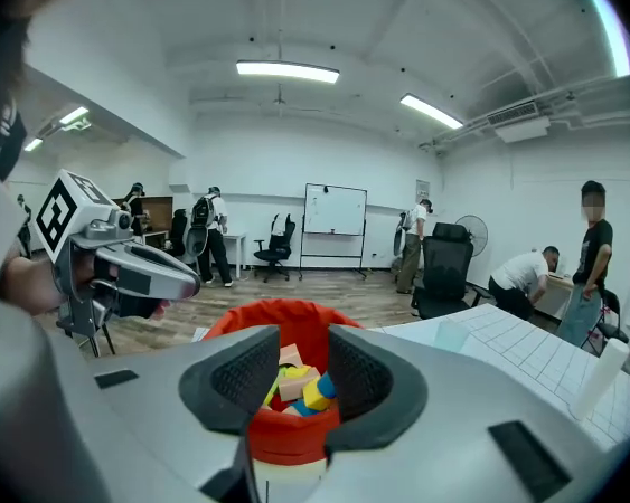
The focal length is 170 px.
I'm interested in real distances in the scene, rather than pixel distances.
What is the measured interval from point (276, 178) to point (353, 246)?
2.023 metres

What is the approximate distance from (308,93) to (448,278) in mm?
3402

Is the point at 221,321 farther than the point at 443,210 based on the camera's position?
No

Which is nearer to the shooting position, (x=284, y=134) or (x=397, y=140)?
(x=284, y=134)

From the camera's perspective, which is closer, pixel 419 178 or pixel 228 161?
pixel 228 161

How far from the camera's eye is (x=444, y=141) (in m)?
2.664

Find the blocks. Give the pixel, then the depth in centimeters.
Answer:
[291, 385], 19.9 centimeters

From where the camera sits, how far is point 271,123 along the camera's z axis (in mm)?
2701

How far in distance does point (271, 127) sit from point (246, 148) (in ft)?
2.042

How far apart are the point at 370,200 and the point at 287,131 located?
218.1cm

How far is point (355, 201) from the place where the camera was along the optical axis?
314.6cm

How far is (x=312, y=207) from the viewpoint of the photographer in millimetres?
3025

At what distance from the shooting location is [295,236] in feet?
10.627

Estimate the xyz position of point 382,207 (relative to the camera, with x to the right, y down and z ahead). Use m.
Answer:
(1.444, -0.934, 3.434)

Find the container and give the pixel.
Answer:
(284, 445)

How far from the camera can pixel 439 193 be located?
360.7cm

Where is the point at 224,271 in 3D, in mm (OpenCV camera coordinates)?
(-1329, 300, 2296)

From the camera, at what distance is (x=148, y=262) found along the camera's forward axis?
0.123 m

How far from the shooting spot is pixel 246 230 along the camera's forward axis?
3073 mm
